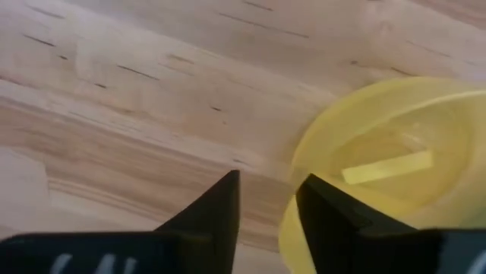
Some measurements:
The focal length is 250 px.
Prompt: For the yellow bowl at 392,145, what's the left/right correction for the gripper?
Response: That's 6.5 cm to the right.

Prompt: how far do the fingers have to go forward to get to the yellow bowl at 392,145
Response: Approx. 2.1 cm.

